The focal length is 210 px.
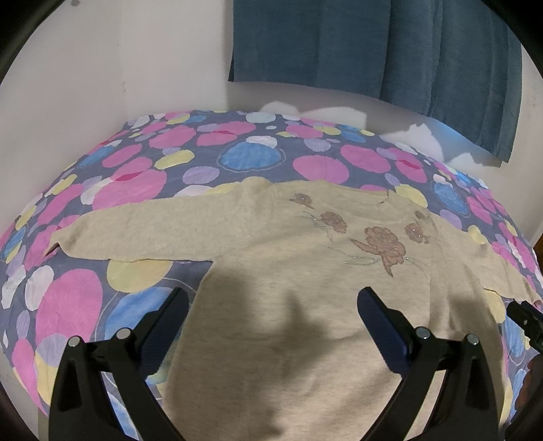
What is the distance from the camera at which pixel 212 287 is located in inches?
8.31

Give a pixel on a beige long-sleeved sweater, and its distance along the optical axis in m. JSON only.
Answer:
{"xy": [271, 271], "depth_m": 0.234}

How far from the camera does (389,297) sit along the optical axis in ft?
0.704

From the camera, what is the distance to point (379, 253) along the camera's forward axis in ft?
0.878

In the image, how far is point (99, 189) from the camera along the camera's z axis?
335 mm

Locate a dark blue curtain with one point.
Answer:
(373, 47)

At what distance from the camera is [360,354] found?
15.3 centimetres

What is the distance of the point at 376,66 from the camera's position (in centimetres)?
47.1

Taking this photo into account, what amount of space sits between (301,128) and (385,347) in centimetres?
67.8

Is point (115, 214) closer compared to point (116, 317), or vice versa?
point (116, 317)

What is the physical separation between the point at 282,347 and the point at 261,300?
56mm

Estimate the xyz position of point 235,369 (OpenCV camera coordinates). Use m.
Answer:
(-0.031, 0.120, 0.147)

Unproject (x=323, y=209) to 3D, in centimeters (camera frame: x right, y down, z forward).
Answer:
(8.5, -3.4, 33.2)

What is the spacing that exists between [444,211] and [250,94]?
776mm

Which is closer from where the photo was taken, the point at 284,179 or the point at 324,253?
the point at 324,253

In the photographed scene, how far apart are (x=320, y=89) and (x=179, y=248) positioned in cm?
74.2

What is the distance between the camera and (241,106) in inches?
28.61

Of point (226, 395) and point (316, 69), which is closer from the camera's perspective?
point (226, 395)

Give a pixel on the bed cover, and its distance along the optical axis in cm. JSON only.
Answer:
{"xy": [135, 163], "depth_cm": 42.9}

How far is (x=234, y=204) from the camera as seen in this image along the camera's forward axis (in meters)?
0.323
